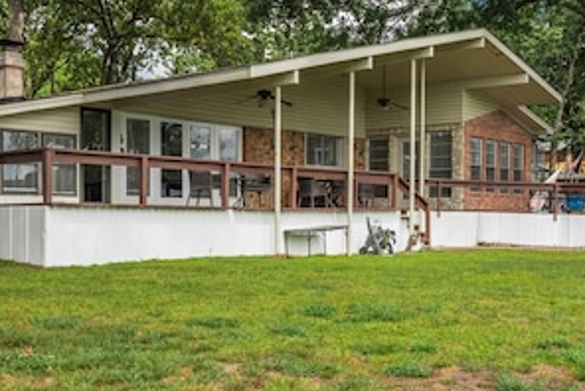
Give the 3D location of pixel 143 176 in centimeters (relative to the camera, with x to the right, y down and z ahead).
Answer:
(-229, -28, 1063)

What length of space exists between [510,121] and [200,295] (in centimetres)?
1687

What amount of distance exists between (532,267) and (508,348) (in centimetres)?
633

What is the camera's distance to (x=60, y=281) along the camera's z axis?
7798mm

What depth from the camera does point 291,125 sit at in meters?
18.3

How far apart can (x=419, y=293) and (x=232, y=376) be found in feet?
12.6

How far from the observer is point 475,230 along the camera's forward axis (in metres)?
18.3

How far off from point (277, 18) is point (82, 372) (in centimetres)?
1785

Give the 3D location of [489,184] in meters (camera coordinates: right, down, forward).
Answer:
(4.34, -0.21, 16.68)

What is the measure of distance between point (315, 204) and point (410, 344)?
34.2ft

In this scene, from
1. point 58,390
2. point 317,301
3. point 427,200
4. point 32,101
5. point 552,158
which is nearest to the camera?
point 58,390

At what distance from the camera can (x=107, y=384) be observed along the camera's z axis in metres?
3.73

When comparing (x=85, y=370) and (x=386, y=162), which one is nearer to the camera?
(x=85, y=370)

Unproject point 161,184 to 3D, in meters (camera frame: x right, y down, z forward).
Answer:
(-2.90, -0.23, 15.31)

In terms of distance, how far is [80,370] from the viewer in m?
3.97

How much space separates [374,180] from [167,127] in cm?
474

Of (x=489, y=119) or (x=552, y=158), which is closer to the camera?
(x=489, y=119)

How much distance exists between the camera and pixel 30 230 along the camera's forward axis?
9741 mm

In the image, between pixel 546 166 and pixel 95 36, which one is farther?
pixel 546 166

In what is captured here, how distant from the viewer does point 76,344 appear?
4607 millimetres

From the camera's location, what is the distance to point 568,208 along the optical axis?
1937cm

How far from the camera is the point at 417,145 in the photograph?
63.9 ft

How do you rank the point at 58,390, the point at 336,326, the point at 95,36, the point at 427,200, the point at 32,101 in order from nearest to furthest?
the point at 58,390 < the point at 336,326 < the point at 32,101 < the point at 427,200 < the point at 95,36
